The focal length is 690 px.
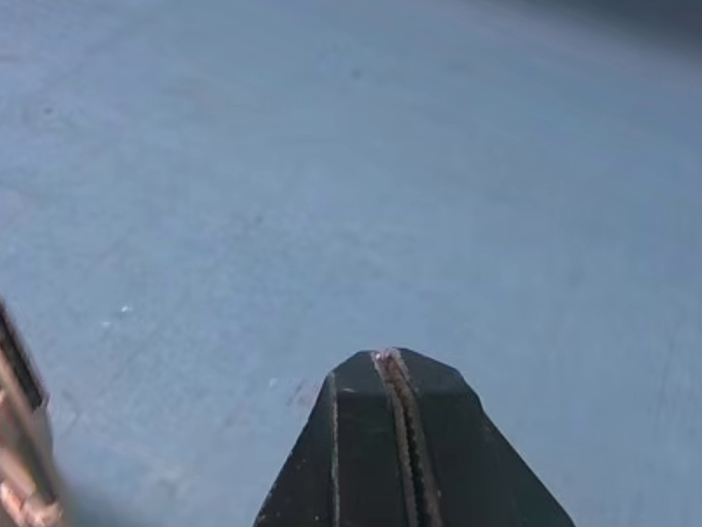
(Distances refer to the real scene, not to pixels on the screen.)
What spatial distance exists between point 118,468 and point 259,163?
134mm

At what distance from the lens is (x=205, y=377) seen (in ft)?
0.66

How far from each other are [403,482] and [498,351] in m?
0.16

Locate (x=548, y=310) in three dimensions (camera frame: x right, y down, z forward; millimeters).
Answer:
(68, 17, 243)

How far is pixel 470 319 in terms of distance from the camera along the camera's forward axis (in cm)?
23.4

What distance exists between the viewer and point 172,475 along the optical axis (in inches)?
7.00

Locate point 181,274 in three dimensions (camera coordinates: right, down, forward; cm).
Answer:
(-5.6, 0.4, 22.6)

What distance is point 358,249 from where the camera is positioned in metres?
0.25

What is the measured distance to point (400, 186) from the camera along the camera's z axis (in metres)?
0.28

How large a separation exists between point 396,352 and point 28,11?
308 millimetres

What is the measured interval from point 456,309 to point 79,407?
124mm

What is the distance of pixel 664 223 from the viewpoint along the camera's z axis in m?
0.29

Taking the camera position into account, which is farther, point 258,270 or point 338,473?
point 258,270

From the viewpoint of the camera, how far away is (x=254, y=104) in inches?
11.61

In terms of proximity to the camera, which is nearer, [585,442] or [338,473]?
[338,473]

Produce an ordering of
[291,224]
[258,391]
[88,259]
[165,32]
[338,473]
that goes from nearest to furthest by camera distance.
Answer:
[338,473]
[258,391]
[88,259]
[291,224]
[165,32]

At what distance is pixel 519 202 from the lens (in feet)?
0.93

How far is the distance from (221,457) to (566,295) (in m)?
0.14

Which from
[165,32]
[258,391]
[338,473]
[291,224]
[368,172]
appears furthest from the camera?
[165,32]

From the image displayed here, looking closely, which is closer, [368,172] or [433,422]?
[433,422]

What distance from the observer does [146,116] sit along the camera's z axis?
279mm

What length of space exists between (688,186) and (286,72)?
18.2 centimetres

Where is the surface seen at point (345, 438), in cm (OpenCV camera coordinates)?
(-0.1, 1.9, 7.4)
